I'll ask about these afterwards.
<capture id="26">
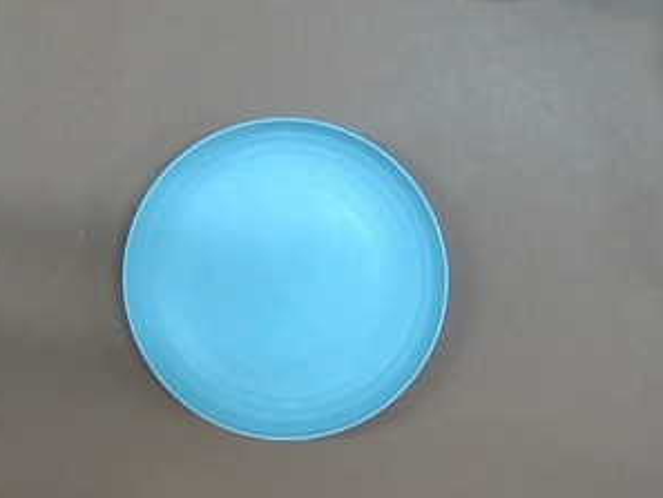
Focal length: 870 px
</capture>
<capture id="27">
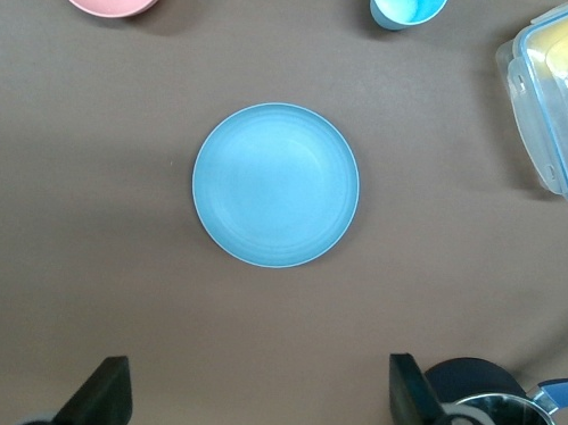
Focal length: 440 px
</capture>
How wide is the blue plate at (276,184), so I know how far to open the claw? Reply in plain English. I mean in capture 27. Width-wise, the blue plate at (276,184) comes in at 20.3 cm.
